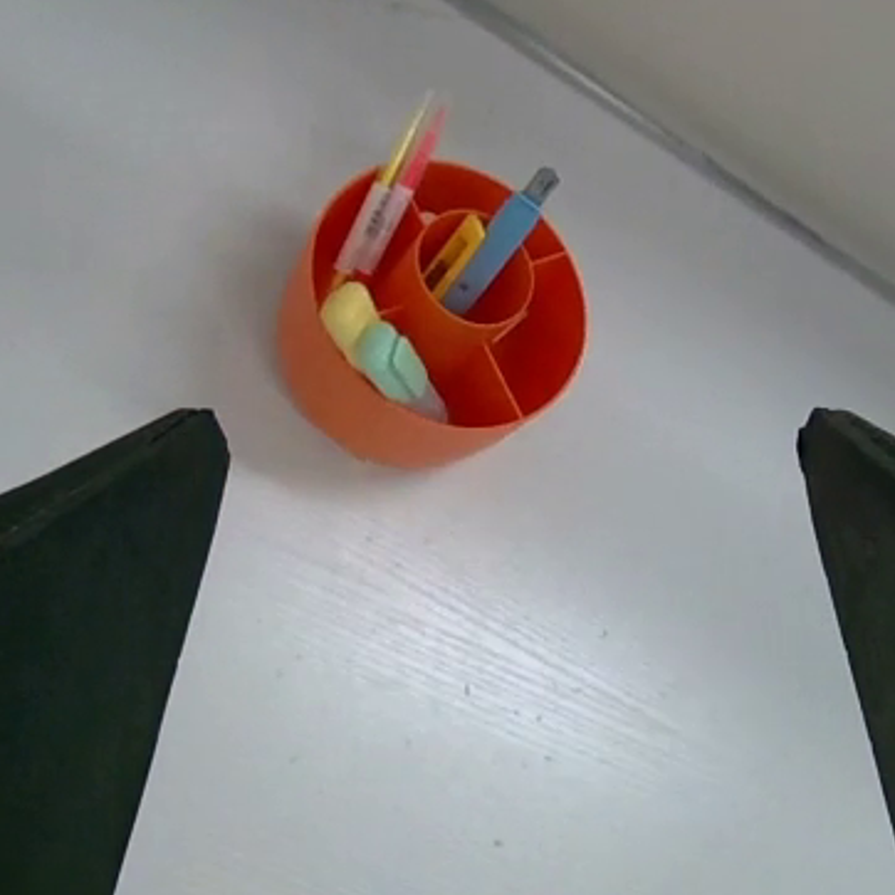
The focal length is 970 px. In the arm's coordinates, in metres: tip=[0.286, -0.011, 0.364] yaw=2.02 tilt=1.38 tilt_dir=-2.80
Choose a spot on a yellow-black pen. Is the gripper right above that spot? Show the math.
Yellow-black pen: at (458, 250)
Where the gripper would land: (182, 679)
Gap right in the picture ≈ 0.089 m
Gap up in the picture ≈ 0.196 m
Picture right, in the arm's axes = (cos(yaw), sin(yaw)) = (cos(2.02), sin(2.02)) = (-0.434, 0.901)
Picture up, in the arm's axes = (-sin(yaw), cos(yaw)) = (-0.901, -0.434)
Move = gap right × picture right + gap up × picture up = 0.089 × (-0.434, 0.901) + 0.196 × (-0.901, -0.434) = (-0.215, -0.005) m
Goal = tip + move = (0.286, -0.011) + (-0.215, -0.005) = (0.071, -0.016) m
Length of the move = √((-0.215)² + (-0.005)²) = 0.215 m
Lined up (within 0.02 m)? 0.215 ≥ 0.02, so no
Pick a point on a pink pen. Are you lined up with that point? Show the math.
Pink pen: at (389, 201)
Where the gripper would land: (182, 679)
Gap right in the picture ≈ 0.053 m
Gap up in the picture ≈ 0.218 m
Picture right, in the arm's axes = (cos(yaw), sin(yaw)) = (cos(2.02), sin(2.02)) = (-0.434, 0.901)
Picture up, in the arm's axes = (-sin(yaw), cos(yaw)) = (-0.901, -0.434)
Move = gap right × picture right + gap up × picture up = 0.053 × (-0.434, 0.901) + 0.218 × (-0.901, -0.434) = (-0.219, -0.047) m
Goal = tip + move = (0.286, -0.011) + (-0.219, -0.047) = (0.067, -0.058) m
Length of the move = √((-0.219)² + (-0.047)²) = 0.224 m
Lined up (within 0.02 m)? 0.224 ≥ 0.02, so no
